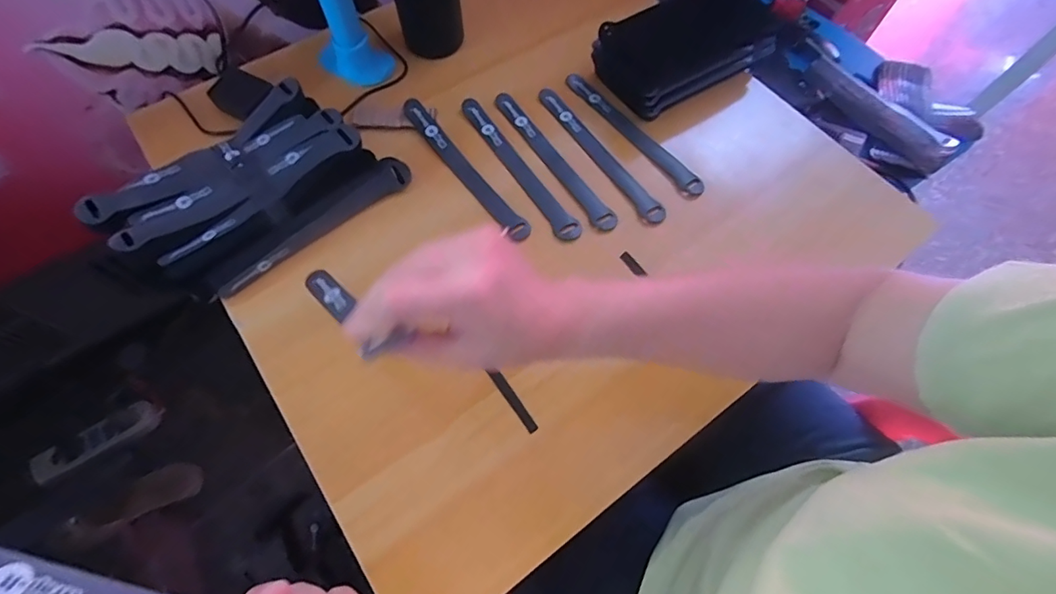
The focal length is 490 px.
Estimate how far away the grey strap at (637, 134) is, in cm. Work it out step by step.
Opposite edges: (566, 78), (701, 193)
Real size ≈ 18.4 cm
Size in pixels = √((701 − 566)² + (193 − 78)²) = 177 px
Depth = focal length × real size / size in pixels = 490 × 18.4 / 177 = 50.9 cm
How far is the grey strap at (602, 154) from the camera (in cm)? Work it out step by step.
Opposite edges: (539, 92), (661, 222)
Real size ≈ 18.1 cm
Size in pixels = √((661 − 539)² + (222 − 92)²) = 178 px
Depth = focal length × real size / size in pixels = 490 × 18.1 / 178 = 49.8 cm
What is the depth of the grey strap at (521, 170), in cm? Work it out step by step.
Opposite edges: (462, 104), (576, 239)
Real size ≈ 17.6 cm
Size in pixels = √((576 − 462)² + (239 − 104)²) = 177 px
Depth = focal length × real size / size in pixels = 490 × 17.6 / 177 = 48.7 cm
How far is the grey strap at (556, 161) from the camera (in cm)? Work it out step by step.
Opposite edges: (496, 97), (612, 229)
Real size ≈ 17.6 cm
Size in pixels = √((612 − 496)² + (229 − 97)²) = 176 px
Depth = focal length × real size / size in pixels = 490 × 17.6 / 176 = 49.0 cm
